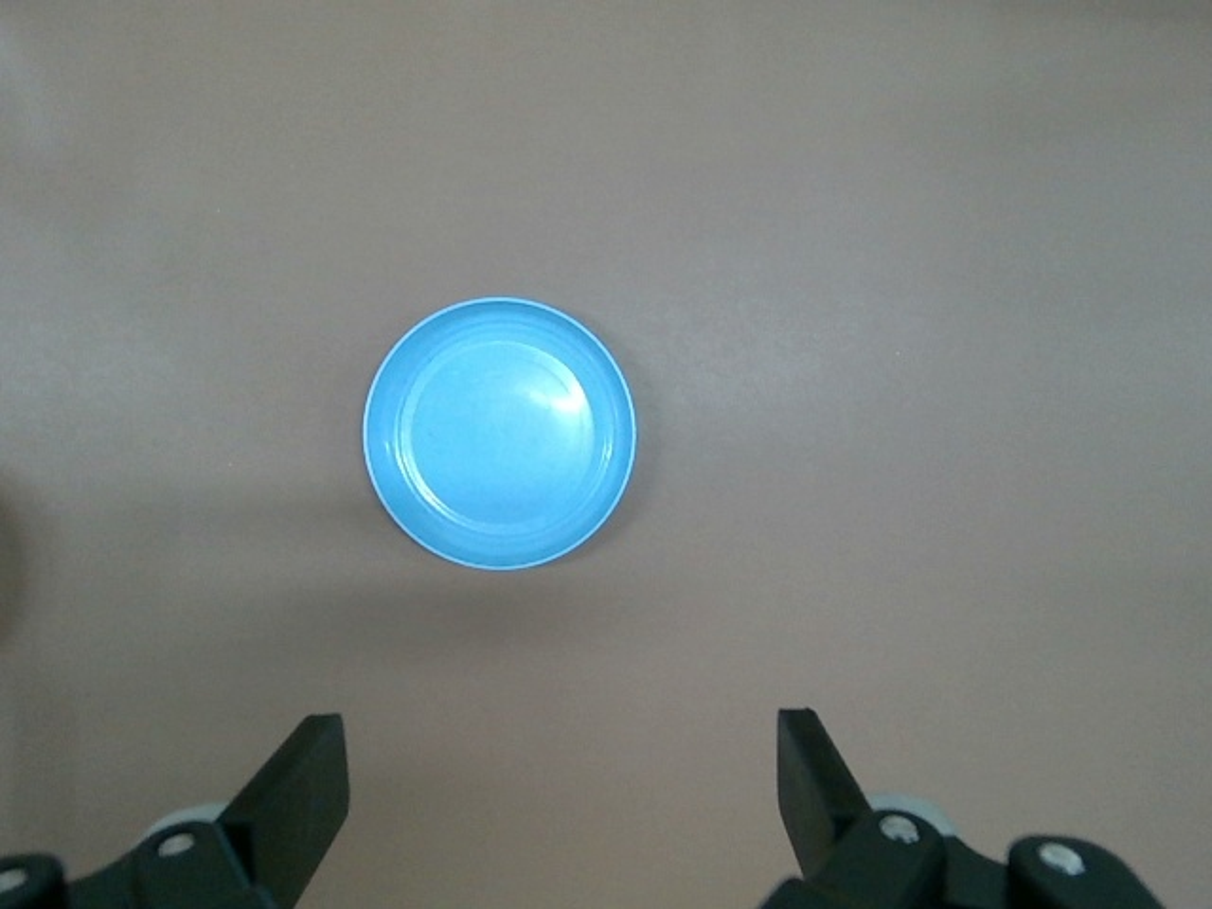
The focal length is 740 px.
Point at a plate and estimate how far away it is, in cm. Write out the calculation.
Position in the image: (499, 427)
Opposite edges: (364, 433), (635, 433)
Size in the image = 635 - 364 = 271 px
Real size ≈ 19.7 cm
Depth = focal length · real size / size in the image = 740 · 19.7 / 271 = 53.8 cm
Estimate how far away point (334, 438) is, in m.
0.550
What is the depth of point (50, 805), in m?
0.558
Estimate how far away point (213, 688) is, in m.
0.557
